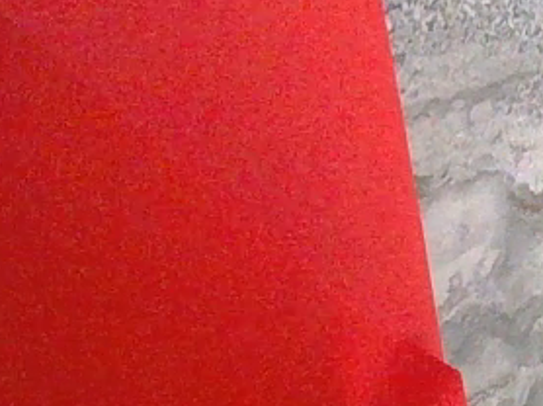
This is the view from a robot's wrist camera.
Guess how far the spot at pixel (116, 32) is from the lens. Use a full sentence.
From the lens, the spot at pixel (116, 32) is about 6.9 cm away.
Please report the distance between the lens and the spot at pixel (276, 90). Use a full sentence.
Measured from the camera, the spot at pixel (276, 90) is 7.9 cm away.
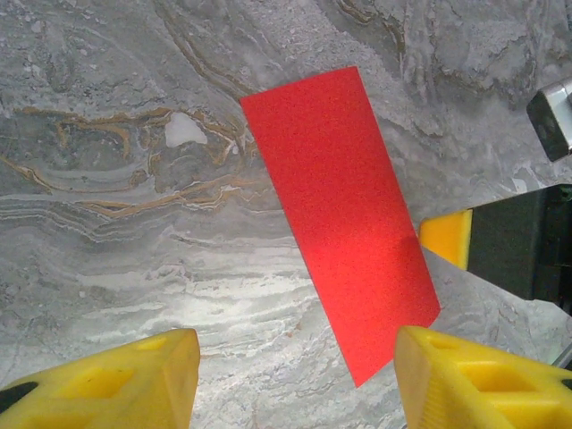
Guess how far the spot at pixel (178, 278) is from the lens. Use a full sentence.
From the lens, the spot at pixel (178, 278) is about 17.2 cm away.
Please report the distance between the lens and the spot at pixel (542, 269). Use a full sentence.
Measured from the camera, the spot at pixel (542, 269) is 18.6 cm away.
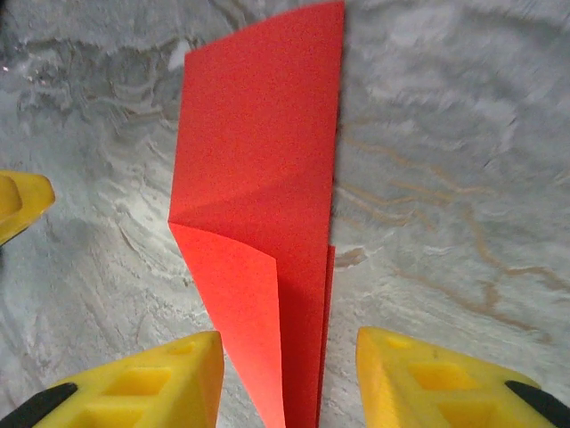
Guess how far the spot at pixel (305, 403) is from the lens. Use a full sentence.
From the lens, the spot at pixel (305, 403) is about 13.5 cm away.
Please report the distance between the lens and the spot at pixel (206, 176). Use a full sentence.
Measured from the camera, the spot at pixel (206, 176) is 17.7 cm away.
